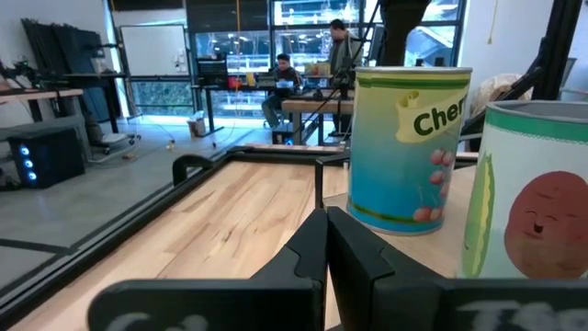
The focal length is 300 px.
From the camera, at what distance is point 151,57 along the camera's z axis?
4988 mm

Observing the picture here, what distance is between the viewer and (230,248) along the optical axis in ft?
1.413

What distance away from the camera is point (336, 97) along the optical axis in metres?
2.199

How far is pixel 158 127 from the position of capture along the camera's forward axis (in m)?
5.148

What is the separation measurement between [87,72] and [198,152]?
6.362 ft

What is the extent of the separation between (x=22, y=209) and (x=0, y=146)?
1.136m

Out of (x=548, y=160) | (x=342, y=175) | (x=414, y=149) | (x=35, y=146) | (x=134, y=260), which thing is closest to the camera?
(x=548, y=160)

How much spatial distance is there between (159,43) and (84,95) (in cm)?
160.3

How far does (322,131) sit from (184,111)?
119.89 inches

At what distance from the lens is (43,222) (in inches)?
89.12

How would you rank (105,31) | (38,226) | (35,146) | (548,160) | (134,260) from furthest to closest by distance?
(105,31)
(35,146)
(38,226)
(134,260)
(548,160)

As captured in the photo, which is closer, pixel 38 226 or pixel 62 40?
pixel 38 226

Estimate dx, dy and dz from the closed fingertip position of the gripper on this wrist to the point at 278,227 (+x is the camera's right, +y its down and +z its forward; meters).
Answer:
(-0.040, 0.077, 0.376)

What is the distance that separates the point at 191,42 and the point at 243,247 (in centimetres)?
521.5

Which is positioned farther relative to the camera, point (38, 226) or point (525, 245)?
point (38, 226)

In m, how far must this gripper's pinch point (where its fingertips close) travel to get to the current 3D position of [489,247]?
0.071

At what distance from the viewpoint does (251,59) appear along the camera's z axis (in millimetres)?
4859

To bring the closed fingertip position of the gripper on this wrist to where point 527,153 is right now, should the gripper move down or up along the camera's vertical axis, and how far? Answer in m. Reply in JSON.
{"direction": "up", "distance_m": 0.024}

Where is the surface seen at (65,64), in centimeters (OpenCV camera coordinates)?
(-305.8, -137.3, 389.5)

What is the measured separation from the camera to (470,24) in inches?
182.39

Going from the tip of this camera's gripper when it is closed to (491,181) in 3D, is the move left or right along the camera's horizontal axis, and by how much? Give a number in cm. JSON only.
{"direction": "right", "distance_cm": 6.8}

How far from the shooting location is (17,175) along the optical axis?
2898mm

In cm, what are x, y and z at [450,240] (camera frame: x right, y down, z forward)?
(9.4, 4.4, 18.0)

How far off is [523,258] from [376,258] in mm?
80

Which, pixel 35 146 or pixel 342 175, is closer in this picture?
pixel 342 175

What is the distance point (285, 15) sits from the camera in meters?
4.615

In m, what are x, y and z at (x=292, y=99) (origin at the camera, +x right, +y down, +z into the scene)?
(-0.033, -0.516, 2.233)
